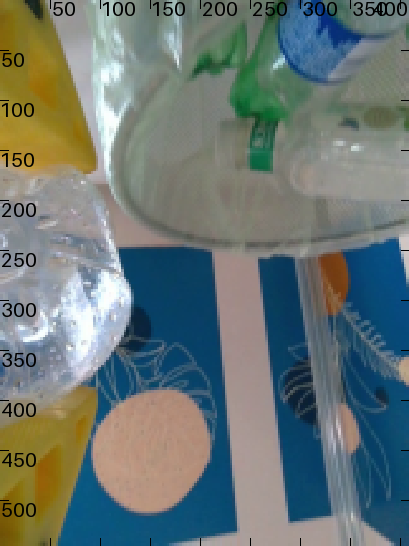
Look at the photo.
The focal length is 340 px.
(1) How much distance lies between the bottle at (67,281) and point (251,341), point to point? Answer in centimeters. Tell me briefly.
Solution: Roughly 71.7 cm in a straight line.
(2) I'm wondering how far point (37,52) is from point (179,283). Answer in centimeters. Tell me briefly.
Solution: Around 70.7 cm, point to point.
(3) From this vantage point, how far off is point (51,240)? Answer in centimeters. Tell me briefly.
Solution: About 8.2 cm from the camera.
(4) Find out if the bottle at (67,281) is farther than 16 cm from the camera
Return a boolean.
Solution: False
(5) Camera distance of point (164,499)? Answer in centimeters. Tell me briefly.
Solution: Estimated at 66.8 cm.
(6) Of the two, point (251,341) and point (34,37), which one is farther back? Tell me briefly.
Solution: Looks like point (251,341).
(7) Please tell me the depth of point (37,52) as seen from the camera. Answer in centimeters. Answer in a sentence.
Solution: Its depth is about 6.5 cm.
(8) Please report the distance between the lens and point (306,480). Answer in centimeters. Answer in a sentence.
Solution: That's 71.3 cm.
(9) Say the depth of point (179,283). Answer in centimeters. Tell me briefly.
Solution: Roughly 76.8 cm.
